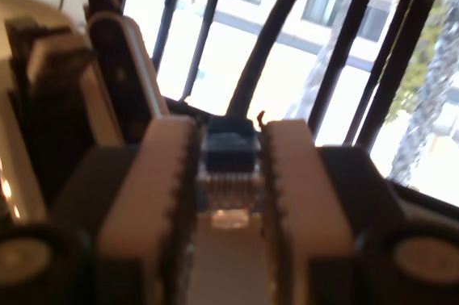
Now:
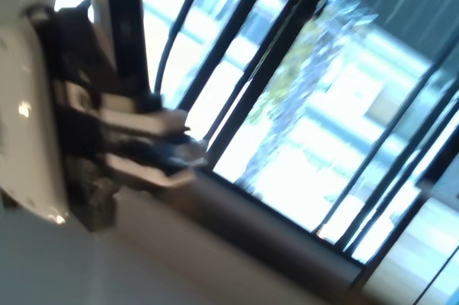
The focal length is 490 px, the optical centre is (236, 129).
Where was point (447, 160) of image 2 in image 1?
out of view
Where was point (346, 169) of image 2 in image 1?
out of view
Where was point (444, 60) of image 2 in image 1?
out of view
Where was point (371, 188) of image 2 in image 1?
out of view
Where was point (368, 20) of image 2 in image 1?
out of view
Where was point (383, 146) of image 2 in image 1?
out of view
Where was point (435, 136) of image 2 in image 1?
out of view
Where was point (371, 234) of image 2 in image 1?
out of view
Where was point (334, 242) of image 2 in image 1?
out of view
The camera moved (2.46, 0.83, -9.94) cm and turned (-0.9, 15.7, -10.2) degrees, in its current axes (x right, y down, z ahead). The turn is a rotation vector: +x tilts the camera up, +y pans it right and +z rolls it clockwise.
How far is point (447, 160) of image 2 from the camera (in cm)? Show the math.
Same point in image 1: out of view, so can't triangulate
Depth ≈ 267.0 cm
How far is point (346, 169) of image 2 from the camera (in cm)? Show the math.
Same point in image 1: out of view, so can't triangulate
Depth ≈ 304.2 cm
